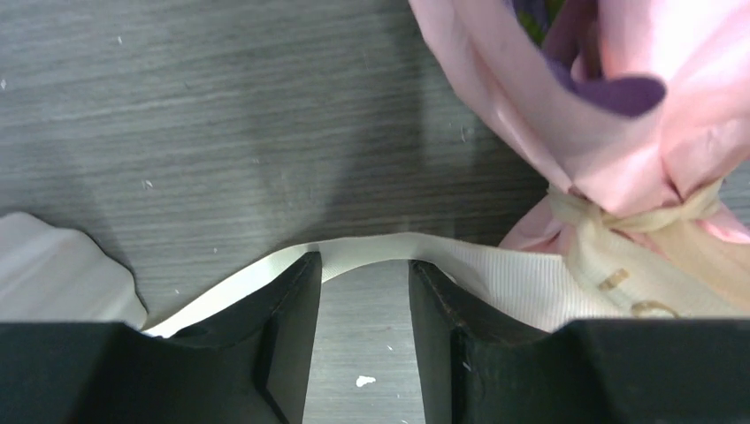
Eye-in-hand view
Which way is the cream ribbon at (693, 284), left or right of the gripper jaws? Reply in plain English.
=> The answer is right.
